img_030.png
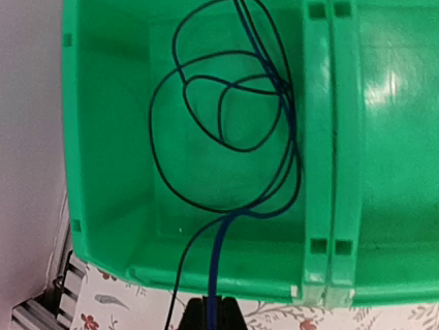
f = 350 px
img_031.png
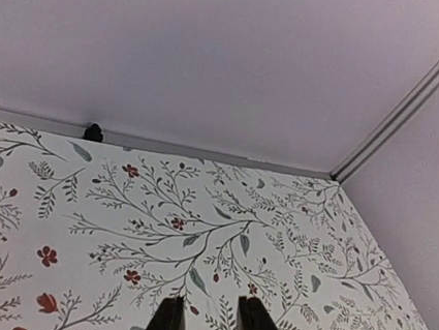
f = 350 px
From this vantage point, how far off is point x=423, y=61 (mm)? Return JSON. {"result_mm": 579}
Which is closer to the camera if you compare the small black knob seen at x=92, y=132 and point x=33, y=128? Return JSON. {"result": "point x=33, y=128"}
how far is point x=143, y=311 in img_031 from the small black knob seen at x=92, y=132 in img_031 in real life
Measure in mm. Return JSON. {"result_mm": 209}
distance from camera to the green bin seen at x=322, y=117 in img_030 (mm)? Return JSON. {"result_mm": 123}
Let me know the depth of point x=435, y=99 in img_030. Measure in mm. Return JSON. {"result_mm": 177}
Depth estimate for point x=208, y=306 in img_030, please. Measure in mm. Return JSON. {"result_mm": 88}
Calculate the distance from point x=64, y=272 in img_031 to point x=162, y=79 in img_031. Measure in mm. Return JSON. {"result_mm": 234}
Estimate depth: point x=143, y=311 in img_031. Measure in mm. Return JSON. {"result_mm": 269}
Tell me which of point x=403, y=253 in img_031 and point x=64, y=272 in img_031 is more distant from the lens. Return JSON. {"result": "point x=403, y=253 in img_031"}
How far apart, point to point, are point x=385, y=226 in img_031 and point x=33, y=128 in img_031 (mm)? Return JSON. {"result_mm": 677}
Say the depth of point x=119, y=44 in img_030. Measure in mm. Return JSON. {"result_mm": 179}
